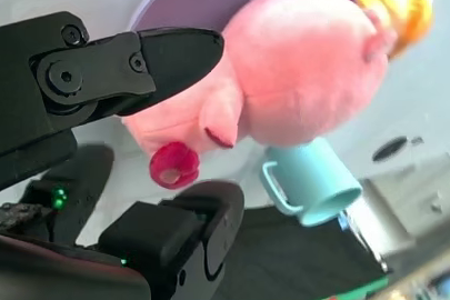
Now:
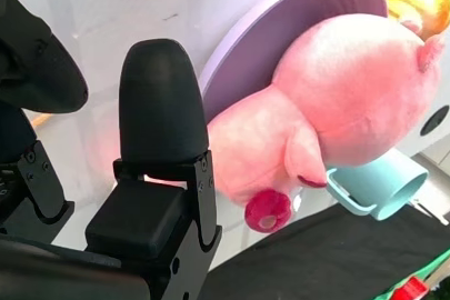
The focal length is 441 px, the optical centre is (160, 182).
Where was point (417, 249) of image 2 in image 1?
[344, 274]
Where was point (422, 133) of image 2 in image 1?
[374, 159]
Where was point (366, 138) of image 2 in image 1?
[291, 114]
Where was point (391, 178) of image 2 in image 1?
[323, 181]
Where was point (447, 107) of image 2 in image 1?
[404, 139]
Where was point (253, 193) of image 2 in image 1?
[164, 143]
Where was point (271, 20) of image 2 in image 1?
out of view
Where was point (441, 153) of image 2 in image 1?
[398, 197]
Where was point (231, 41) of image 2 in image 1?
out of view
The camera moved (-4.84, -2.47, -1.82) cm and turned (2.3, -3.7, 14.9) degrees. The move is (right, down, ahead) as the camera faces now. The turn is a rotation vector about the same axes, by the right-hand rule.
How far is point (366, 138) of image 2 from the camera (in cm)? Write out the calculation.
Match in image 1: (291, 114)
Lens distortion: small
Without the rotation = (291, 114) rotated by (-2.3, 3.7, -14.9) degrees = (301, 95)
Parallax in x = 301 - 366 = -65 px
Pixels from centre = 301 - 160 = 141 px
Depth = (focal length × move right - pixels from centre × move ahead) / parallax = (441 × (-4.84) - 141 × (-1.82)) / (-65) = (-2134.44 - (-256.62)) / (-65) = -1877.82 / (-65) = 28.9 cm
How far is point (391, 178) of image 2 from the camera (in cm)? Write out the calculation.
Match in image 1: (323, 181)
Lens distortion: small
Without the rotation = (323, 181) rotated by (-2.3, 3.7, -14.9) degrees = (352, 152)
Parallax in x = 352 - 391 = -39 px
Pixels from centre = 352 - 160 = 192 px
Depth = (focal length × move right - pixels from centre × move ahead) / parallax = (441 × (-4.84) - 192 × (-1.82)) / (-39) = (-2134.44 - (-349.44)) / (-39) = -1785 / (-39) = 45.8 cm
